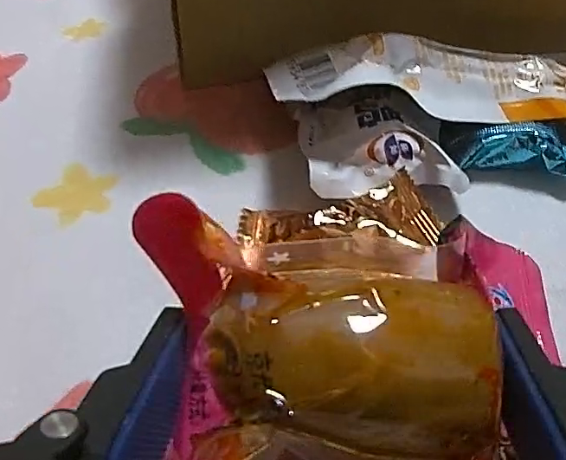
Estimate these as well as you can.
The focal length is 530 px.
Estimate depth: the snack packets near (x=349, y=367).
9.0 cm

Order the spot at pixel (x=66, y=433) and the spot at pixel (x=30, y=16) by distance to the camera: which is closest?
the spot at pixel (x=66, y=433)

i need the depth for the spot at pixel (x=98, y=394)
8.4 cm

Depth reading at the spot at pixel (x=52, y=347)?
14.8 cm

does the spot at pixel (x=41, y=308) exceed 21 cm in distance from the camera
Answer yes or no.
no

